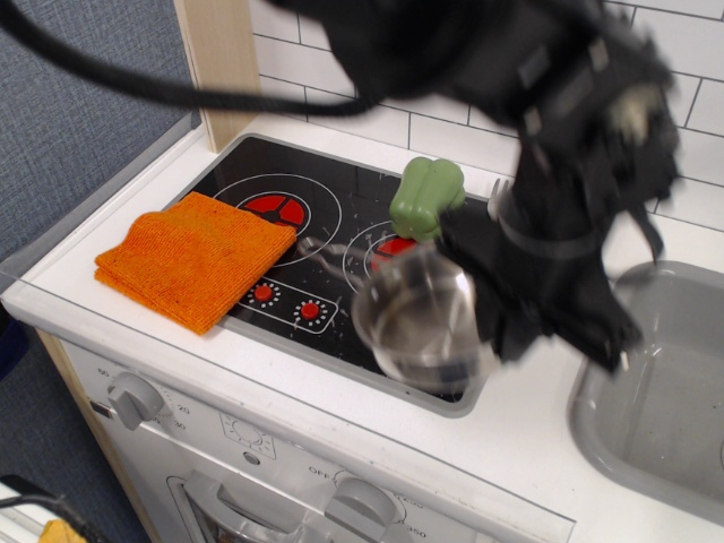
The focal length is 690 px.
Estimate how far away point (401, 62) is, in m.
0.142
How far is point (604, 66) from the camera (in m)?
0.171
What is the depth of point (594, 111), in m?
0.184
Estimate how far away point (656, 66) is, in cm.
18.1
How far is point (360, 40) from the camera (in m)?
0.134
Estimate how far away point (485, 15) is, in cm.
13.3
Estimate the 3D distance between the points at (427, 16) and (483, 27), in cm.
1.1
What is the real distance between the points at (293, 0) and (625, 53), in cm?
9.2
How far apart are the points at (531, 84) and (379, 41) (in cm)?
5.5
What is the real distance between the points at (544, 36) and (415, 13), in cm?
4.2
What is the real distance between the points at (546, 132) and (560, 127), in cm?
0.4
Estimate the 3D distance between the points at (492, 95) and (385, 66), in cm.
4.2
